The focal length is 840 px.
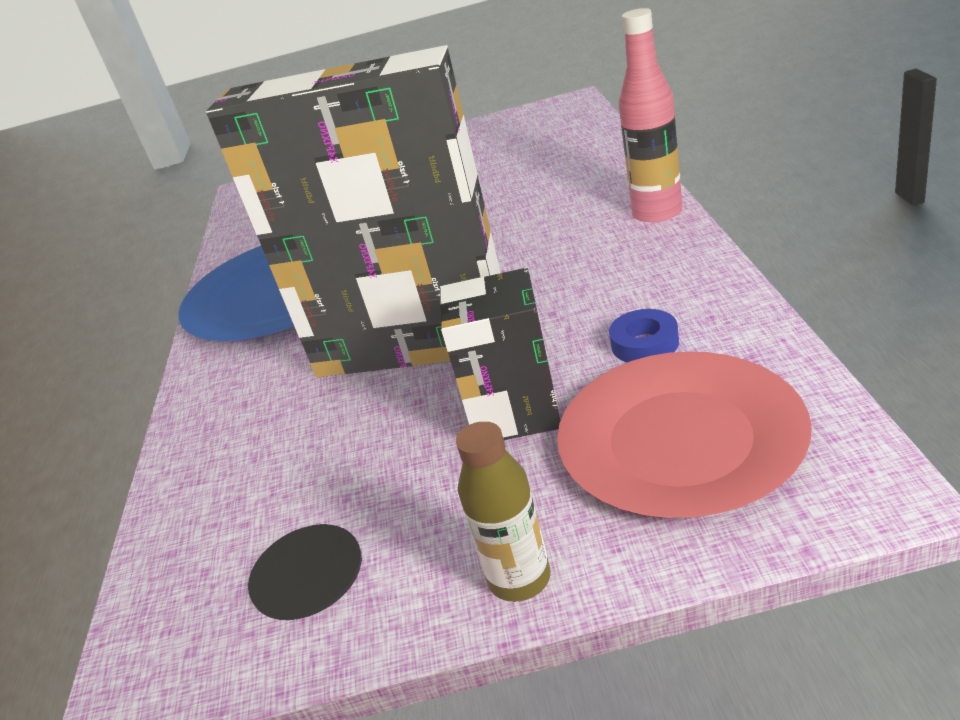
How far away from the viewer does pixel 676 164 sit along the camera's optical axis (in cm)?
96.4

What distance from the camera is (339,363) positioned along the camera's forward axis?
0.867 m

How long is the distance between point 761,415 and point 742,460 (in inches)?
2.00

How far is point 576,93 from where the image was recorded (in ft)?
4.594

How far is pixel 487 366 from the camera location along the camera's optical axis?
0.690 meters

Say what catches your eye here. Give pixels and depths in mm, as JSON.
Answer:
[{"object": "coaster", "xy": [304, 572], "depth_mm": 657}]

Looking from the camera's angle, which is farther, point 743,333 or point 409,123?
point 743,333

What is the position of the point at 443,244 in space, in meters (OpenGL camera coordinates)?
(-0.033, 0.106, -0.771)

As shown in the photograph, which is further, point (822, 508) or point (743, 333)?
point (743, 333)

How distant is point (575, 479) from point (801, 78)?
267.8 cm

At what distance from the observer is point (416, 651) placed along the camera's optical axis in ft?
1.906

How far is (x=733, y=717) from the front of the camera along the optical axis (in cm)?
115.1

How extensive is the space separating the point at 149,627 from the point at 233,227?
2.414 ft

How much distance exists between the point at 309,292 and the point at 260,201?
0.101 m

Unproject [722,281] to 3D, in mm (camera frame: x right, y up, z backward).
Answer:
(248, 80, -863)

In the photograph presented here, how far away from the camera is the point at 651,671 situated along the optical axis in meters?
1.233

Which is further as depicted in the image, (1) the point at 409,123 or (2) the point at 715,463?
(1) the point at 409,123

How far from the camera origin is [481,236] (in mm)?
770
